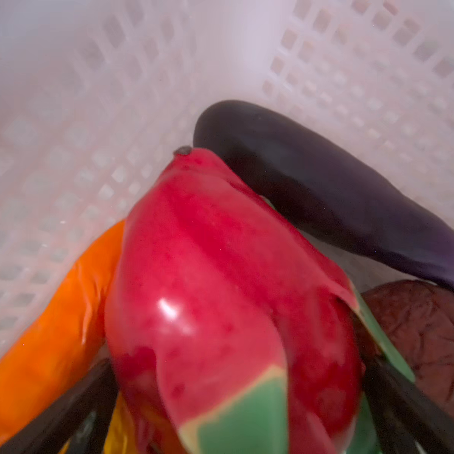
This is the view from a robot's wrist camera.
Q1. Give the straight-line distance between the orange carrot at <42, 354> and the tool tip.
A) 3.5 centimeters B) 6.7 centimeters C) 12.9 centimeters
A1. B) 6.7 centimeters

